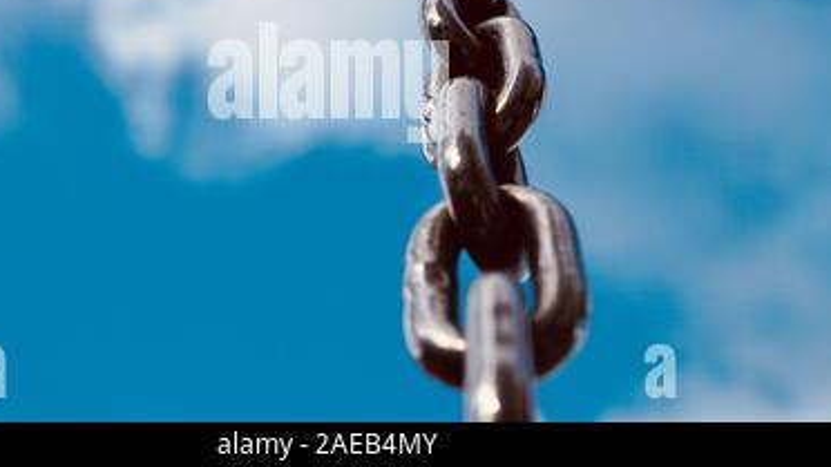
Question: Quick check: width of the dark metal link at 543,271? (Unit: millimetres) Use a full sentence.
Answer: The dark metal link at 543,271 is roughly 28 millimeters across.

